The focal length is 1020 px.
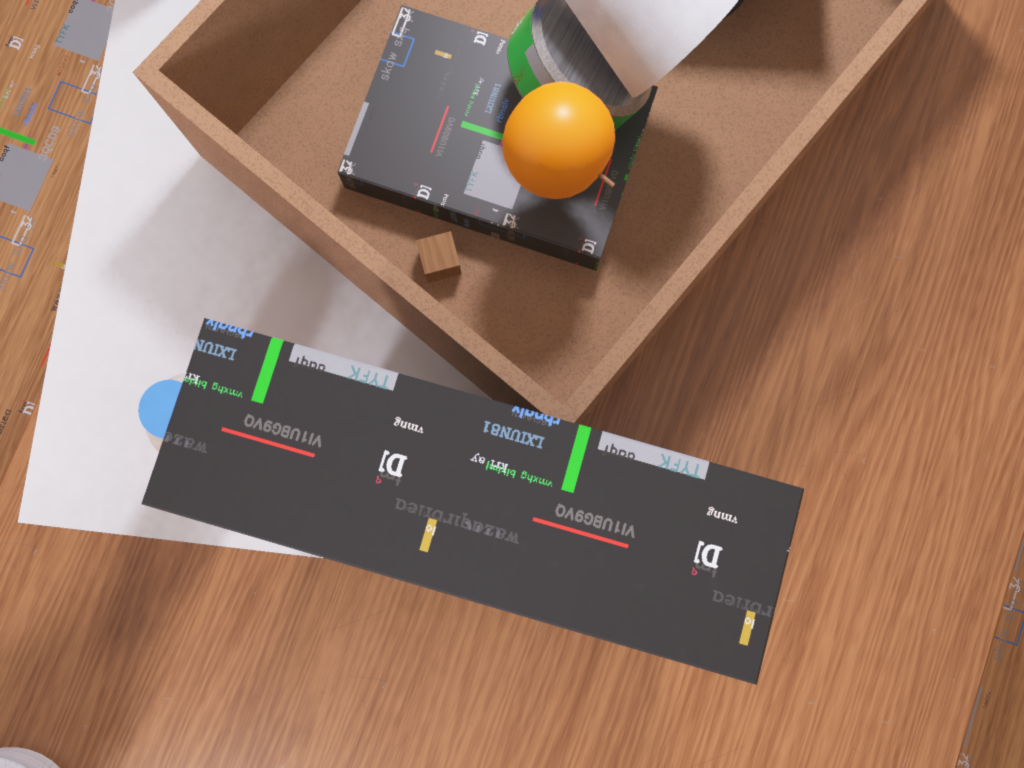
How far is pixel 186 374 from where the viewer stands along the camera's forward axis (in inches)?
12.94

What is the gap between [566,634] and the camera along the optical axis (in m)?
0.62

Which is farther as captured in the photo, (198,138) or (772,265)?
(772,265)

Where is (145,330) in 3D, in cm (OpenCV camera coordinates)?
(-23.2, -3.4, 64.4)

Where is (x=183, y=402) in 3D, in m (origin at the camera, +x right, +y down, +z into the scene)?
(-0.105, 0.006, 0.327)

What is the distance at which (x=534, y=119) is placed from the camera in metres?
0.53

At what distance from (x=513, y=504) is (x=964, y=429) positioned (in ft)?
1.38

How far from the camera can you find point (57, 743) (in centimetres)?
60.7

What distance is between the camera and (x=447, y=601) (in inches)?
24.38

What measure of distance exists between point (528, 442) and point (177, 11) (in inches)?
19.55

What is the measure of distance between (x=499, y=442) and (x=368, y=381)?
0.05 meters

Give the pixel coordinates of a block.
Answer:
(439,257)

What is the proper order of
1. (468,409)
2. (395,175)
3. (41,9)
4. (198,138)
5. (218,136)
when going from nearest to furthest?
(468,409) → (218,136) → (198,138) → (395,175) → (41,9)

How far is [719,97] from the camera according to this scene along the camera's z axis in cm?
66.5

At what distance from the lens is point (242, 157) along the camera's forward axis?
0.54 metres

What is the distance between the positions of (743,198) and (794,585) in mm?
242

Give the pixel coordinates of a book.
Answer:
(455, 143)

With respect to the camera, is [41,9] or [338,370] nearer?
[338,370]

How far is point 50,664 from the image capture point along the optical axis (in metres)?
0.61
